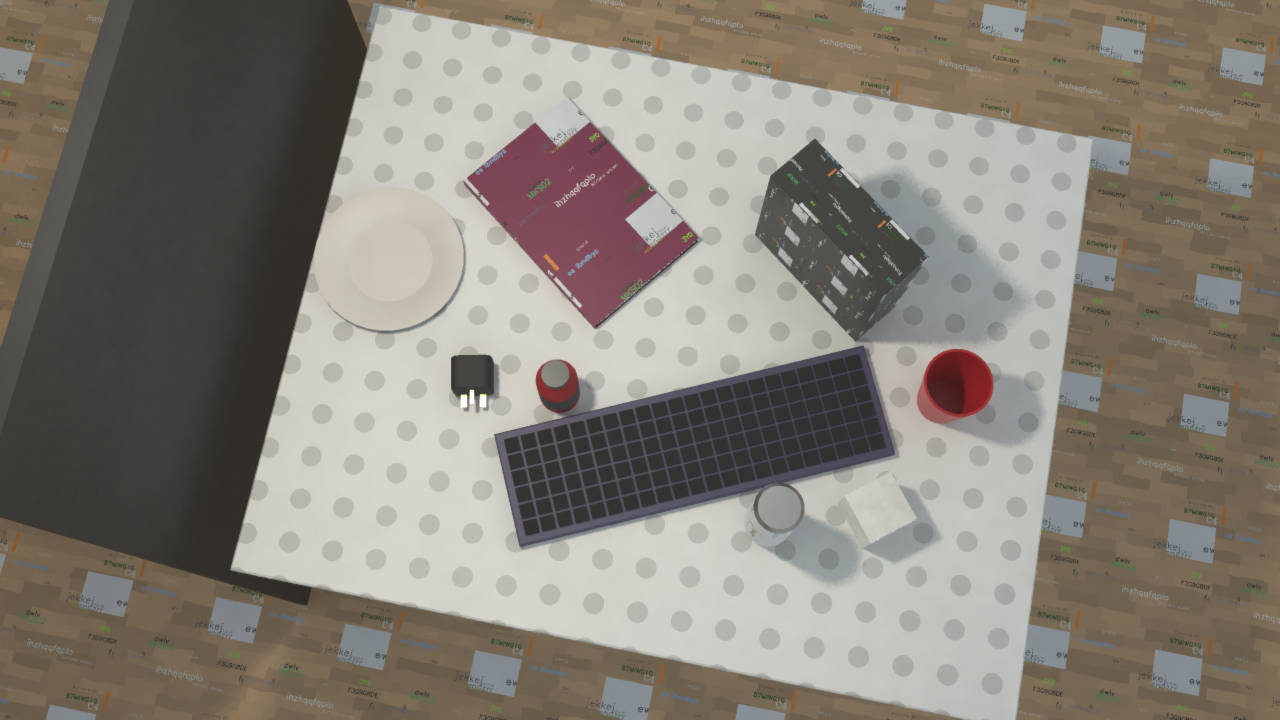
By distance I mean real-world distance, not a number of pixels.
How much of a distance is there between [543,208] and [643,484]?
13.61 inches

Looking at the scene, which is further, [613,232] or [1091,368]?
[1091,368]

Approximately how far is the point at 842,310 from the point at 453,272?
44.9cm

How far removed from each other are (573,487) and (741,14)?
1120 mm

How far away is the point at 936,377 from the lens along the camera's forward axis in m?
1.627

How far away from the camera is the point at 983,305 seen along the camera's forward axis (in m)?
1.663

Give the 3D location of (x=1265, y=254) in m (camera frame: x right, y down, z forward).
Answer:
(1.015, -0.171, 2.317)

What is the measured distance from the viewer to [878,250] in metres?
1.473

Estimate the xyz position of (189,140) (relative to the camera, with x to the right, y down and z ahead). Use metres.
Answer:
(-0.427, -0.208, 1.355)

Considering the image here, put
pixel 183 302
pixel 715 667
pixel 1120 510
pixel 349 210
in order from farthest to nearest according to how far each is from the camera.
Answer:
pixel 1120 510 → pixel 349 210 → pixel 715 667 → pixel 183 302

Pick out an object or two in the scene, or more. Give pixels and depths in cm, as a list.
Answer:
- box [837,240]: 147.5 cm
- plate [388,258]: 166.8 cm

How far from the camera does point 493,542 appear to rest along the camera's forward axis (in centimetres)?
159.6

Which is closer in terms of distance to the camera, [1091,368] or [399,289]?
[399,289]

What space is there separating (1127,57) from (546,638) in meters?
1.356

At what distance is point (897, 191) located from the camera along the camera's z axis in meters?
1.695

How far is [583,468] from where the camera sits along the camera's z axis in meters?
1.599

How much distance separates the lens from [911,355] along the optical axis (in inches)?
64.91

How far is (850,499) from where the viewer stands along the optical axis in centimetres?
155.1
